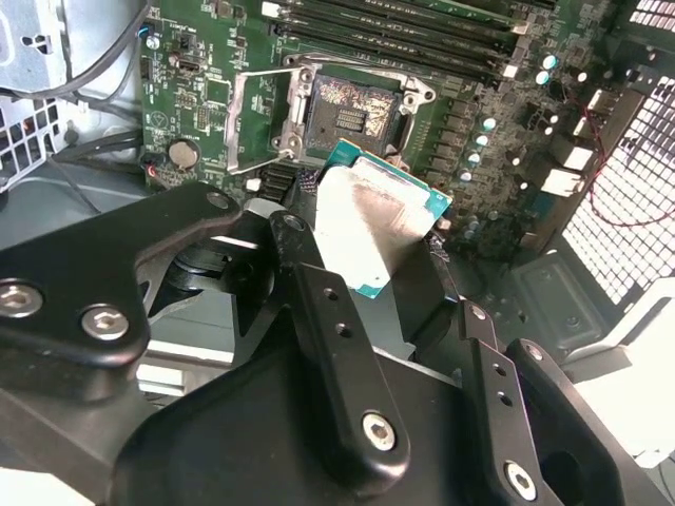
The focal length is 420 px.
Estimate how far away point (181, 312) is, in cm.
23.2
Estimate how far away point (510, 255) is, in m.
0.34
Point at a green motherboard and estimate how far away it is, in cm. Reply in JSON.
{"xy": [454, 90], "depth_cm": 27.7}
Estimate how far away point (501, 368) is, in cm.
9.1
